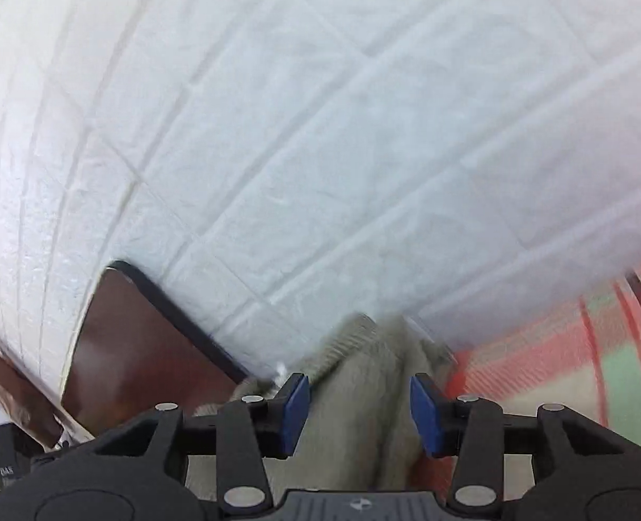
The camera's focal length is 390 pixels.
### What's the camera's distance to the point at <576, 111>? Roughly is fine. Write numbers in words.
Seventeen centimetres

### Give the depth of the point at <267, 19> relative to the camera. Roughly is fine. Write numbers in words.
Twenty centimetres

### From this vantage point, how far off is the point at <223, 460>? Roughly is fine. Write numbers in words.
Seven centimetres

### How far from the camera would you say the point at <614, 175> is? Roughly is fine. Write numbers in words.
Eighteen centimetres

